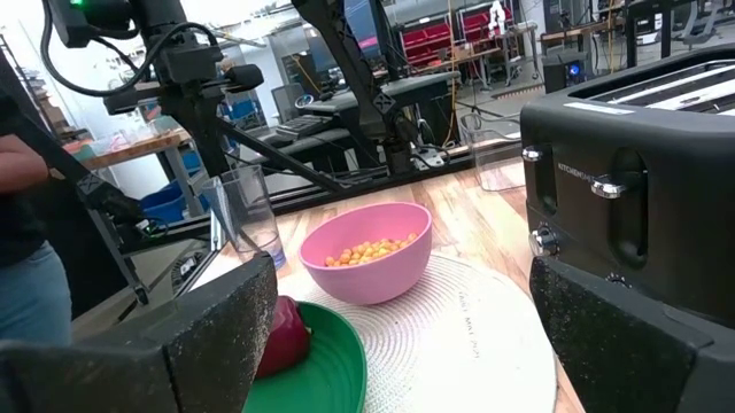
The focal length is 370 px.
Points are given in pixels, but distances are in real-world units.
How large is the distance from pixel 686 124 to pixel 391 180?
0.599 metres

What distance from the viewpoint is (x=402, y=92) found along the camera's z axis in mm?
1395

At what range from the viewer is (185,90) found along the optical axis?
0.447 metres

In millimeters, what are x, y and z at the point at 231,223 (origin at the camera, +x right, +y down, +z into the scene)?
(-194, 20, 529)

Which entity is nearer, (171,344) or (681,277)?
(171,344)

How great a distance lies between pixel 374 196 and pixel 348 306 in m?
0.384

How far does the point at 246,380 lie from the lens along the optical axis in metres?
0.095

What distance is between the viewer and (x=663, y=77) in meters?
0.400

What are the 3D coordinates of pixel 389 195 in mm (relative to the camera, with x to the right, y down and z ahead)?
(44, -26, 754)

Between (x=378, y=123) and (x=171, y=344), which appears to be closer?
(x=171, y=344)

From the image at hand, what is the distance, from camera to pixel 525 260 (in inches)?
16.55

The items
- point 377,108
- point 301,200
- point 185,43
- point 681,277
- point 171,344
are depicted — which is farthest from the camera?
point 301,200

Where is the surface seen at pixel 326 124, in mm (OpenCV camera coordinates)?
(-156, -319, 1414)

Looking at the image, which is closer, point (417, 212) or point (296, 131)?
point (417, 212)

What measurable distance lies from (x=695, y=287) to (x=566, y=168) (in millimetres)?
131

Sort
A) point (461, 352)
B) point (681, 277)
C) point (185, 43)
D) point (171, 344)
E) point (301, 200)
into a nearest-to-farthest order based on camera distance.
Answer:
point (171, 344)
point (681, 277)
point (461, 352)
point (185, 43)
point (301, 200)

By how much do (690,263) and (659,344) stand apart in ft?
0.673

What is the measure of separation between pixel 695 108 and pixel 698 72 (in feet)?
0.454

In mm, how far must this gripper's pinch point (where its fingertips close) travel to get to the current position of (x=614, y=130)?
224

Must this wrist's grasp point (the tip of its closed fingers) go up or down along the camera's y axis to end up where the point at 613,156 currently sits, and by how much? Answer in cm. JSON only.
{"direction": "up", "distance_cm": 5.5}

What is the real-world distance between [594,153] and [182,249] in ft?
2.955

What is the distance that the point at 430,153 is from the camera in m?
0.843

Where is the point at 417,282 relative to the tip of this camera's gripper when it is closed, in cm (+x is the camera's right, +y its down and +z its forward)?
(4.5, 6.5, 31.3)

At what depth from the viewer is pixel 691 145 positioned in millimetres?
201

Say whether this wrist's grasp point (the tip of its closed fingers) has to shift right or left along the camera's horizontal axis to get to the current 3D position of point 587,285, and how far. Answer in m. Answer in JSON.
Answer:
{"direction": "right", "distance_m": 0.041}

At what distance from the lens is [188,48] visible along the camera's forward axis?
0.422 m

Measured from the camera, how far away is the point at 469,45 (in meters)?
4.341
